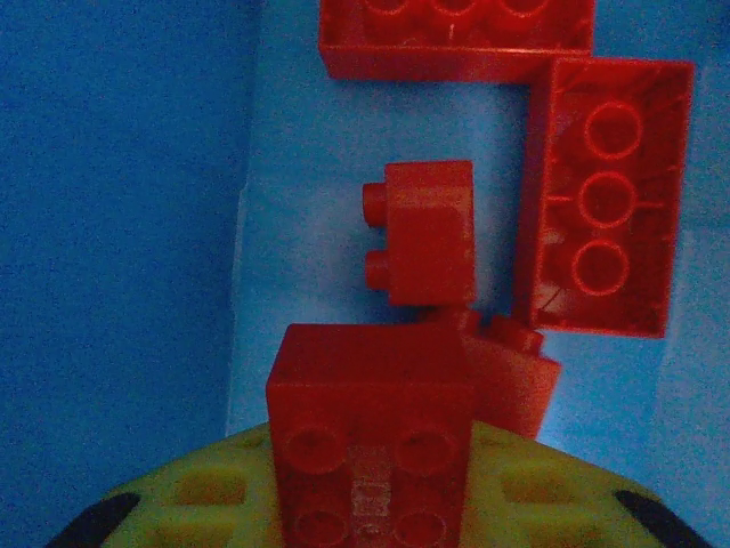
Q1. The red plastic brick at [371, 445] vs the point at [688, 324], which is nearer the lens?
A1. The red plastic brick at [371, 445].

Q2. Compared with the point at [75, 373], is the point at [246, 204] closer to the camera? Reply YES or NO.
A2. NO.

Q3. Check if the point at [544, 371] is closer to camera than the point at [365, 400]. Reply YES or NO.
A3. NO.

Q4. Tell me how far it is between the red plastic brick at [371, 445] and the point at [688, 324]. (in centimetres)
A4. 10.6 cm.

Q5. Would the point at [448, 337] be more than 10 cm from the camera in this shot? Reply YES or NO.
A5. NO.

